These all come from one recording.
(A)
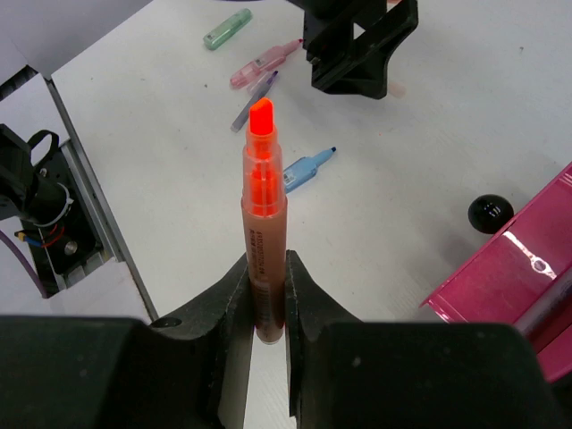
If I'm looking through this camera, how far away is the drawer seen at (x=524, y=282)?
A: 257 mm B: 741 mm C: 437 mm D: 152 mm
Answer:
A
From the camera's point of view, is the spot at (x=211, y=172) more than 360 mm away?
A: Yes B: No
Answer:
A
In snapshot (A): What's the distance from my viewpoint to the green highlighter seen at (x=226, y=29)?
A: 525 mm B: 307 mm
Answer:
A
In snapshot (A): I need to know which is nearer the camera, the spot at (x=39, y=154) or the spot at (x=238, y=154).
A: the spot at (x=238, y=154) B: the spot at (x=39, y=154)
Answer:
A
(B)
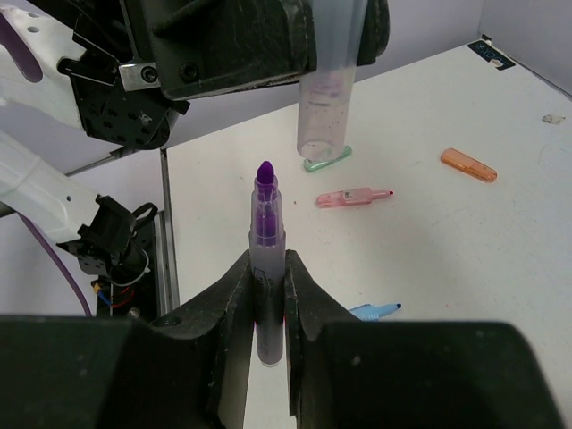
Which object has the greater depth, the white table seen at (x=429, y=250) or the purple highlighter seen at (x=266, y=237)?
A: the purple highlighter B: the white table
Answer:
B
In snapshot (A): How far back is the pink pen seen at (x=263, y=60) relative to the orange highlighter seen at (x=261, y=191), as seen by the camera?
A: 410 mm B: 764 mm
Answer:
A
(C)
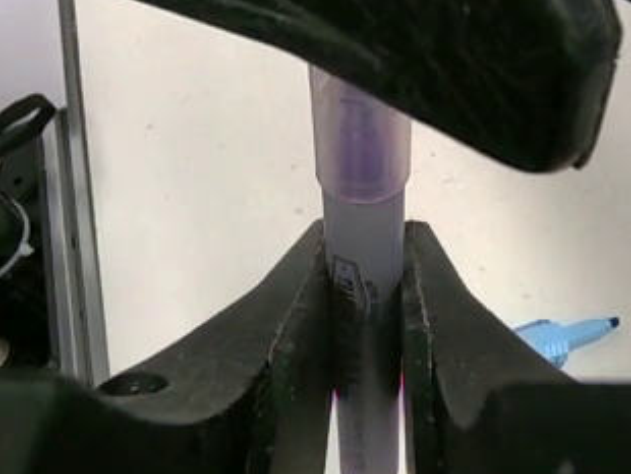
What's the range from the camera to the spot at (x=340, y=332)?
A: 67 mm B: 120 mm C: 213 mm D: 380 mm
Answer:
B
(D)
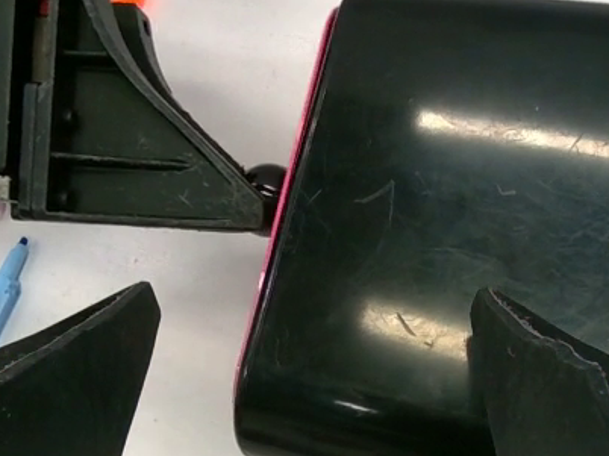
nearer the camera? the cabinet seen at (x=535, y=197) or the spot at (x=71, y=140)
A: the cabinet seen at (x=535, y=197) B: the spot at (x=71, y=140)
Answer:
A
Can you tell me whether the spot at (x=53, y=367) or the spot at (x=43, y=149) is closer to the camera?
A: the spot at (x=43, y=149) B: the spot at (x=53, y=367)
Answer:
B
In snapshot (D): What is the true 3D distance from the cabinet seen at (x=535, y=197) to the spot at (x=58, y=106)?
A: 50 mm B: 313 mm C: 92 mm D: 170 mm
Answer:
D
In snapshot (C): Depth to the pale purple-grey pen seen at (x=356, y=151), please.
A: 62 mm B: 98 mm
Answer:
B
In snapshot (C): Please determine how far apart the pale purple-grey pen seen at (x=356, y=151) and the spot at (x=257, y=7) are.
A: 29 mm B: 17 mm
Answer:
A
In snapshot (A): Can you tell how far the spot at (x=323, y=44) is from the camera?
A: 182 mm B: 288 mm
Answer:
B
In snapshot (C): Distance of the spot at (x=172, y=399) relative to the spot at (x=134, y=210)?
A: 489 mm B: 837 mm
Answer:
A
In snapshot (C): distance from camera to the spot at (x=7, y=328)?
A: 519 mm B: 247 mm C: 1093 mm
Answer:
A
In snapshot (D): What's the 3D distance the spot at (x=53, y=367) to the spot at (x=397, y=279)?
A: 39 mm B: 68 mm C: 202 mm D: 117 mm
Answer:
D
